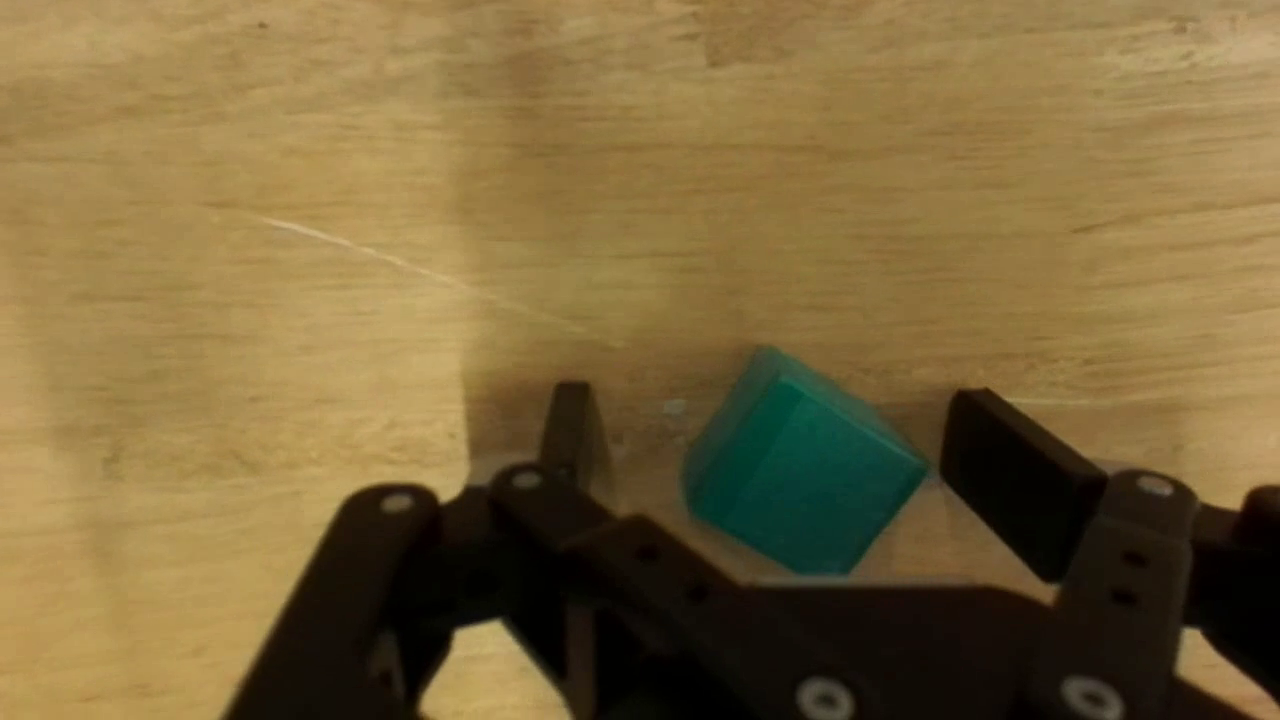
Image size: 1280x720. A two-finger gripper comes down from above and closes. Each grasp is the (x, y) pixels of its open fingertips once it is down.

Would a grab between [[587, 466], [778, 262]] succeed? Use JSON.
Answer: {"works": false, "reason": "misses"}

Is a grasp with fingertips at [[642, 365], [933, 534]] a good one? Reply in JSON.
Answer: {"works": true}

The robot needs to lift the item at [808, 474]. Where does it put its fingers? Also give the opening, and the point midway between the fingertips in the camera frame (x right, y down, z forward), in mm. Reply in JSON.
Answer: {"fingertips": [[677, 382], [901, 520]], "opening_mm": 60, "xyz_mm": [32, 20, 158]}

